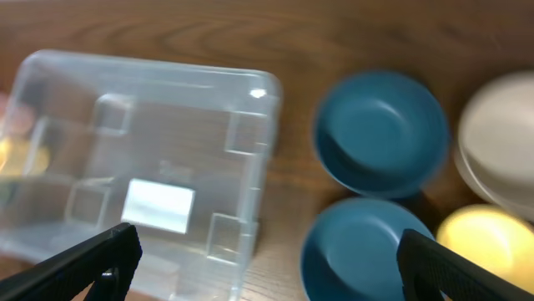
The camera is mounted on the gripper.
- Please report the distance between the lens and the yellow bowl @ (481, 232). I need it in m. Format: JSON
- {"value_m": 0.357}
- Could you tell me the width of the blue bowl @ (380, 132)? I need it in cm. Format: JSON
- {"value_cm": 17.1}
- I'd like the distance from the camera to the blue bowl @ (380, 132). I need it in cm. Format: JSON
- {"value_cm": 40.6}
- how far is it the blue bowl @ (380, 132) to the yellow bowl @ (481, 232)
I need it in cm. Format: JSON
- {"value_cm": 18.4}
